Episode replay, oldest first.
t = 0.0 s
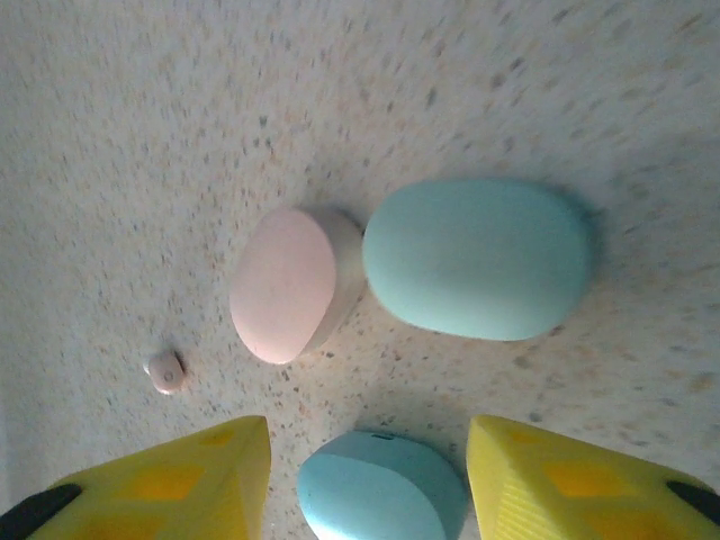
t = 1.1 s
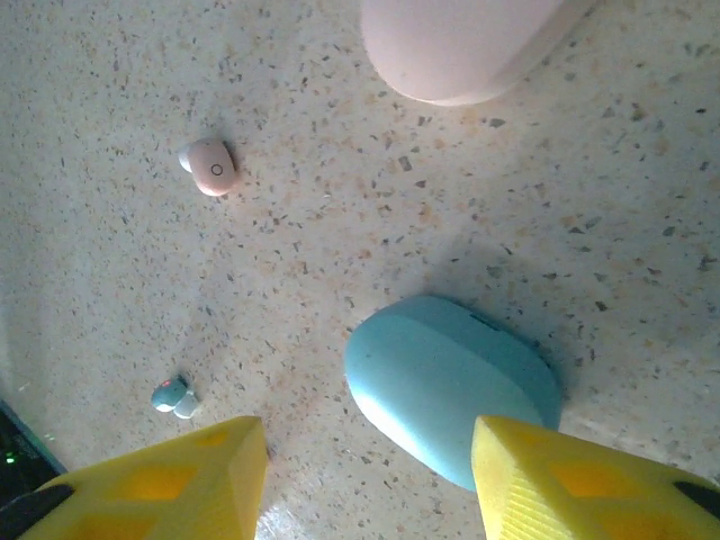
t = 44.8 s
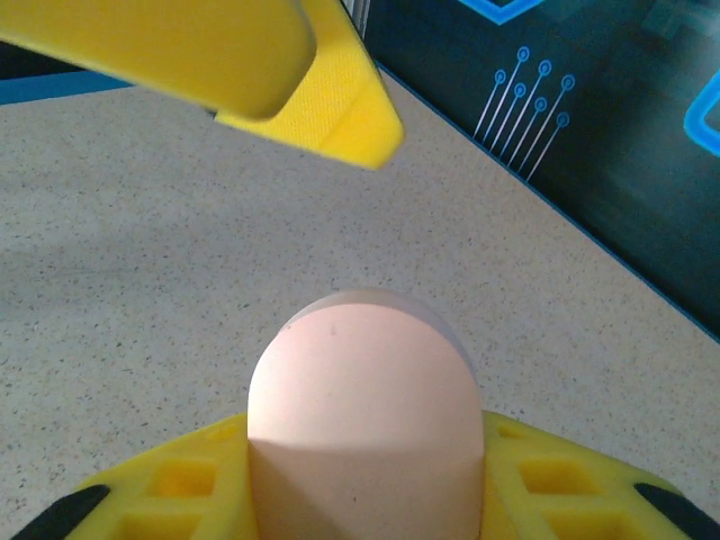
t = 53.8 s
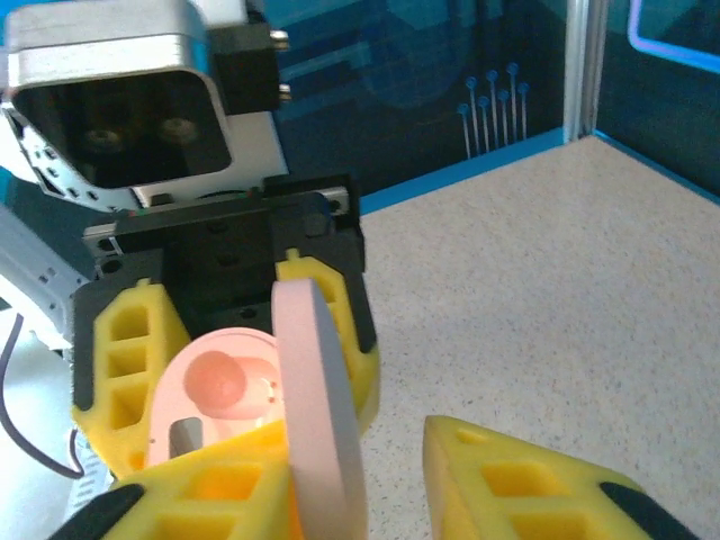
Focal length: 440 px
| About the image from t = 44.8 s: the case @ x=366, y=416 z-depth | 7.0 cm |
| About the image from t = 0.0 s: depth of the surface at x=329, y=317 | 14.5 cm |
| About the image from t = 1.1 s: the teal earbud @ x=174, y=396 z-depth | 22.7 cm |
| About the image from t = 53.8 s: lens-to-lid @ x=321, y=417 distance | 7.2 cm |
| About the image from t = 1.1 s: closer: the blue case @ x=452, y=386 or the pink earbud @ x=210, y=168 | the blue case |
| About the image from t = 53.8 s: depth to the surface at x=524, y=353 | 47.3 cm |
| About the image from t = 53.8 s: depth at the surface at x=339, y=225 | 17.3 cm |
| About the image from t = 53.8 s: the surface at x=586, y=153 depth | 72.6 cm |
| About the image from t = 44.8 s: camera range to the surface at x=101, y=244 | 41.1 cm |
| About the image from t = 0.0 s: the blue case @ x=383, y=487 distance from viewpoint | 13.8 cm |
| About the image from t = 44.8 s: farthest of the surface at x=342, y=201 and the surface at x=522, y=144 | the surface at x=522, y=144 |
